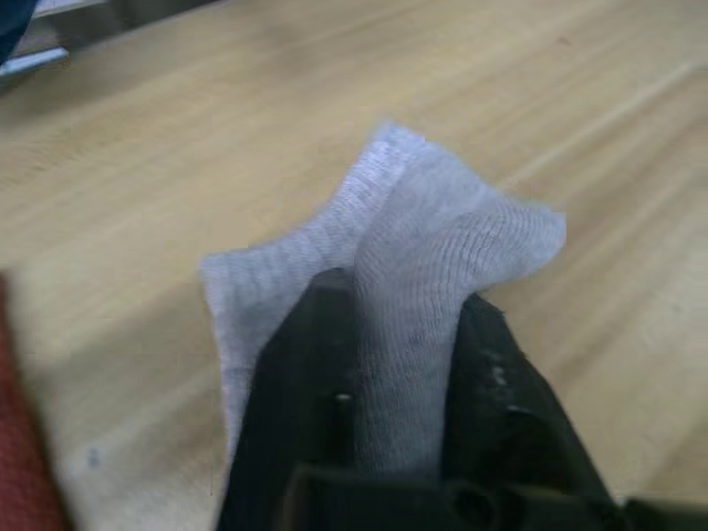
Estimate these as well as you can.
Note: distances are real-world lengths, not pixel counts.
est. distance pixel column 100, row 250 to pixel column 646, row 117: 19.2 cm.
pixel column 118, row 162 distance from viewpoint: 13.1 cm.
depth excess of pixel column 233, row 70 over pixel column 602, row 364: 3.8 cm.
